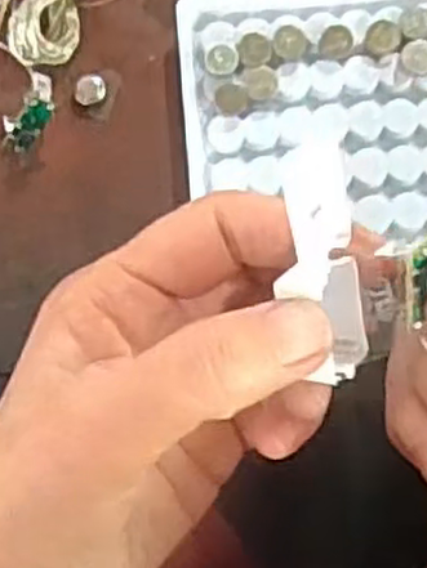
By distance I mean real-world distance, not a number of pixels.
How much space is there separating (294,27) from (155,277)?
130mm

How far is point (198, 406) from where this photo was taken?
19.6 cm

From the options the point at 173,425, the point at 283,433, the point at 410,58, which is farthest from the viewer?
the point at 410,58

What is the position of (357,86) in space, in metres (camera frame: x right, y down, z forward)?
(0.048, -0.066, 0.321)

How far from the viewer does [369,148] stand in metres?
0.32

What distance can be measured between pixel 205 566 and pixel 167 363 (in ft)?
0.79

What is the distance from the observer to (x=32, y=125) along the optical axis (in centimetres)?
31.2

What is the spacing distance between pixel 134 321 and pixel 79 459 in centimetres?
4.3

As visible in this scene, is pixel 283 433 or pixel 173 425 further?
pixel 283 433

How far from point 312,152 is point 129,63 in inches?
2.85

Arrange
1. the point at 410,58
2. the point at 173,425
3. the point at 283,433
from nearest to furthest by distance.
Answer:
1. the point at 173,425
2. the point at 283,433
3. the point at 410,58

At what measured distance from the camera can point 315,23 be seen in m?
0.32

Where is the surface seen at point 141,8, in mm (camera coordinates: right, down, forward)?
(-26, -97, 335)

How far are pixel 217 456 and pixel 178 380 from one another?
0.226 ft

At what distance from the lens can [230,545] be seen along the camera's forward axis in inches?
16.32

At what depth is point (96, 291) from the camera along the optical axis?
0.745 feet

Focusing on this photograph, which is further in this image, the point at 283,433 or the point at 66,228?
the point at 66,228

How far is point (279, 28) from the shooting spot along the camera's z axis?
31.8 centimetres

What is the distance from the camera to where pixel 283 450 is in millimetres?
226

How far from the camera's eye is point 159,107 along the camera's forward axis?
1.086ft

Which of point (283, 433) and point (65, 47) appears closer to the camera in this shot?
point (283, 433)

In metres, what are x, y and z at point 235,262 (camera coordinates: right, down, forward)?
(0.005, -0.005, 0.230)

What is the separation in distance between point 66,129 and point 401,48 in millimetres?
117
